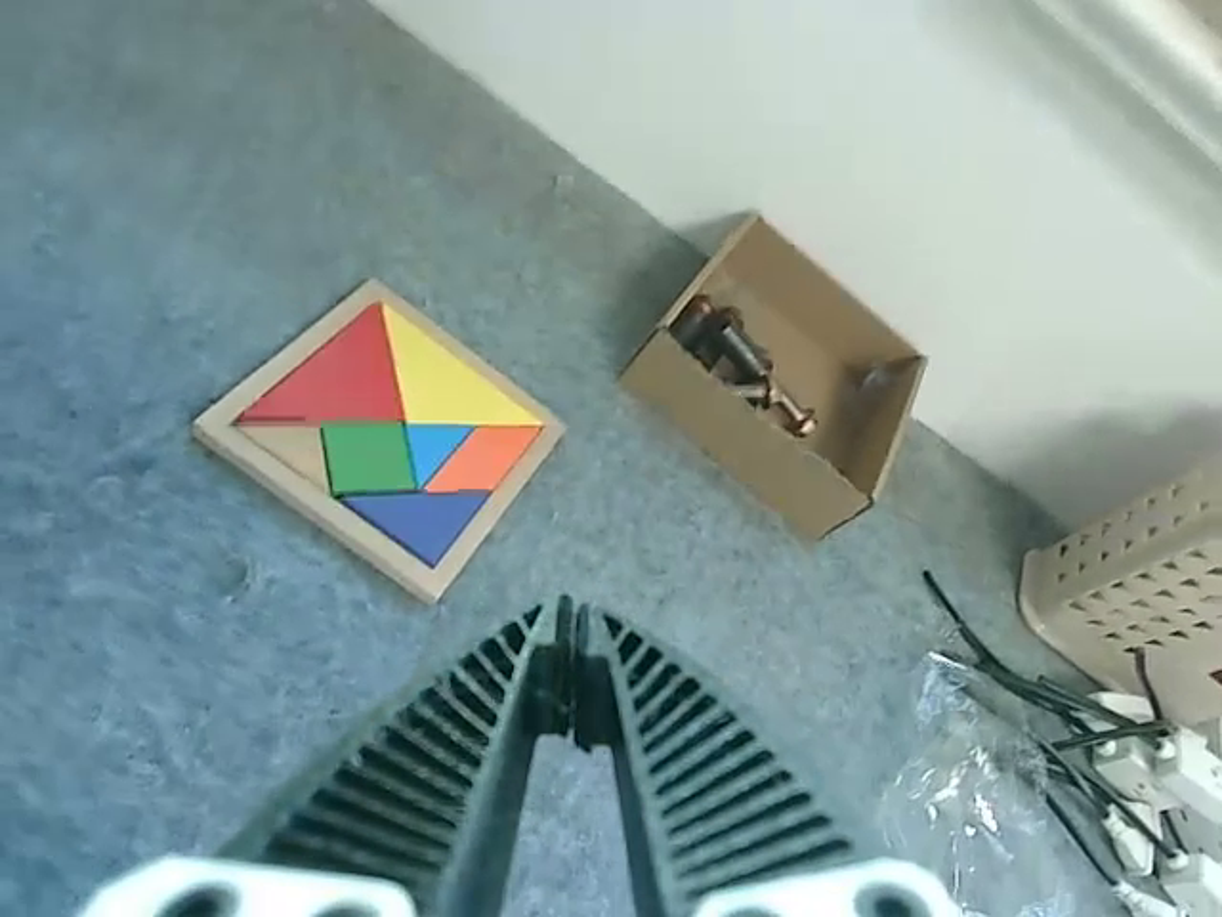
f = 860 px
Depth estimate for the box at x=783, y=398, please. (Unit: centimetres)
52.0 cm
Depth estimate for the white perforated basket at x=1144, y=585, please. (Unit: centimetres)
50.2 cm
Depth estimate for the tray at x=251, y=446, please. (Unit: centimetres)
35.2 cm
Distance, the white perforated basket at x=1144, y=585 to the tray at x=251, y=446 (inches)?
19.0 in
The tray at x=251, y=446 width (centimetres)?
12.1 cm
